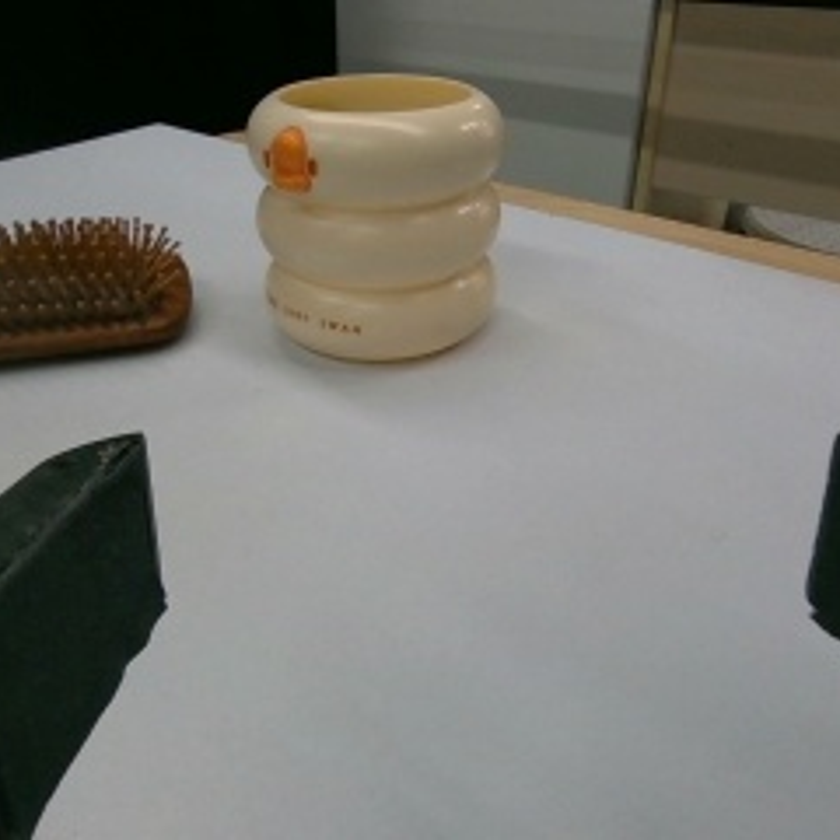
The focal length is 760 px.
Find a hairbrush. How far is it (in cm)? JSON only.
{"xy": [33, 292], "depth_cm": 32.5}
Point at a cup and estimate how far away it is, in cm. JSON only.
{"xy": [376, 215], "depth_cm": 28.5}
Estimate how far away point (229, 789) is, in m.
0.17
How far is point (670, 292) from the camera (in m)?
0.38
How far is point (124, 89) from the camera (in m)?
1.49
